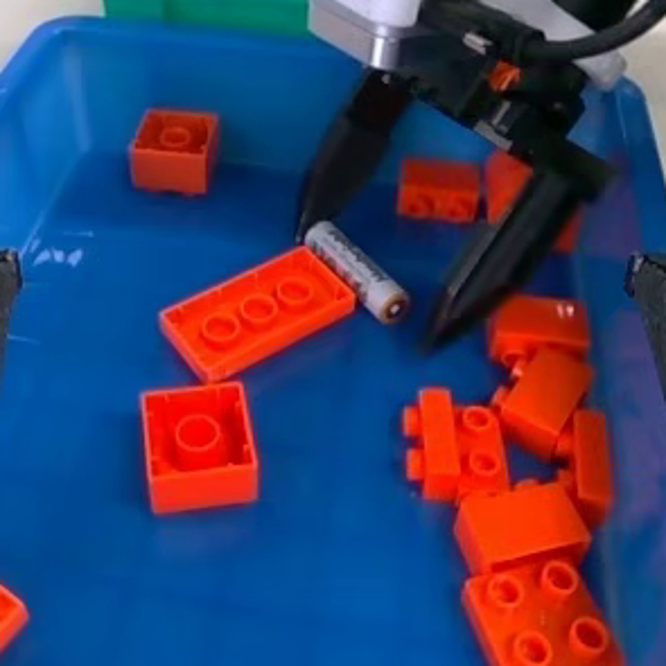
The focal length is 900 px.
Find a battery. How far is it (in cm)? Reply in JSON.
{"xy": [382, 294], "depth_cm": 30.2}
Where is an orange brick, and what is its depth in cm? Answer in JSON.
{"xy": [527, 524], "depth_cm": 23.9}
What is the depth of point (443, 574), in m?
0.242
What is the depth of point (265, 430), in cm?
27.7
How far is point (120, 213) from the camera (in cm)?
35.4
